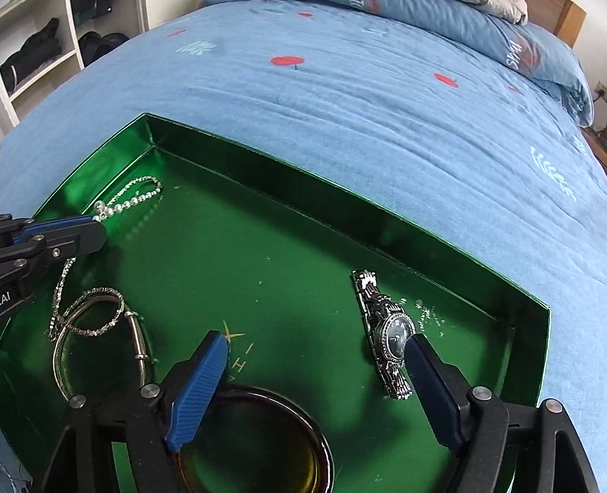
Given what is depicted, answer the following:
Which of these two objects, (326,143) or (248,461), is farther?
(326,143)

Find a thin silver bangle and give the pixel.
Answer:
(140,340)

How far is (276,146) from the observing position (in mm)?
199

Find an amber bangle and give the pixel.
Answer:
(261,457)

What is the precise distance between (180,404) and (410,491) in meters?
0.114

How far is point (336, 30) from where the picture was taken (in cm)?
43.9

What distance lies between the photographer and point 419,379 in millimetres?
88

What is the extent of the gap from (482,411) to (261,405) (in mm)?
90

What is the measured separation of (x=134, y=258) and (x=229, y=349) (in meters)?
0.081

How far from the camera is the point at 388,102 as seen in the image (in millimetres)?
261

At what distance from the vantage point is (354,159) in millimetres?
200

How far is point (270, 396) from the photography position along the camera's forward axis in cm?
10.9

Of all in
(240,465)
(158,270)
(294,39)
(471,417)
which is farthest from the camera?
(294,39)

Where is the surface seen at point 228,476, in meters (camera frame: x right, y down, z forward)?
(-0.035, 0.100, 0.087)

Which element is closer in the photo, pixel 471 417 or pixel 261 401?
pixel 471 417

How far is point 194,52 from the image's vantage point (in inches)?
13.15

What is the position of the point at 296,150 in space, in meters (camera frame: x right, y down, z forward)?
(-0.005, -0.071, 0.199)

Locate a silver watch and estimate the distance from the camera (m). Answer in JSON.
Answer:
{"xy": [383, 331], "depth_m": 0.123}

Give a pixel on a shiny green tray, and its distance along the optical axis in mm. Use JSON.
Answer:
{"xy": [292, 170], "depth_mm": 145}

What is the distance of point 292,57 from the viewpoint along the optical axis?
1.032 feet

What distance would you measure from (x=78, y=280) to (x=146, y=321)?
63 mm

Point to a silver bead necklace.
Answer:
[133,199]
